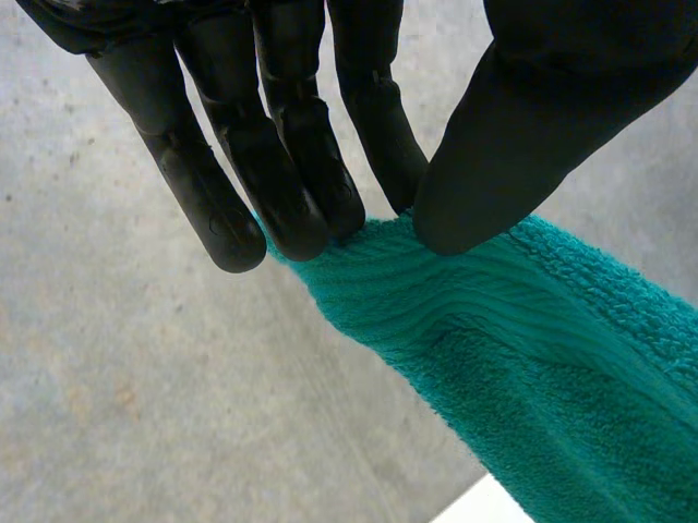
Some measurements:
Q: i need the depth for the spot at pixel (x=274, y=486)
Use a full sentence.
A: The spot at pixel (x=274, y=486) sits 63.0 centimeters from the camera.
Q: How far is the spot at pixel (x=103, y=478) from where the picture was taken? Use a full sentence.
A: The spot at pixel (x=103, y=478) lies at roughly 56.9 centimeters from the camera.
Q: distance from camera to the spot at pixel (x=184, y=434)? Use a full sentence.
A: The z-distance from the camera to the spot at pixel (x=184, y=434) is 61.1 centimeters.
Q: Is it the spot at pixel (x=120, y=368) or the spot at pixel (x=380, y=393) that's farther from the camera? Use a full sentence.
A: Of the spot at pixel (x=120, y=368) and the spot at pixel (x=380, y=393), the more remote from the camera is the spot at pixel (x=380, y=393).
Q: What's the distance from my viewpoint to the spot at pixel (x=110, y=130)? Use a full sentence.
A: The camera is separated from the spot at pixel (x=110, y=130) by 68.3 centimeters.
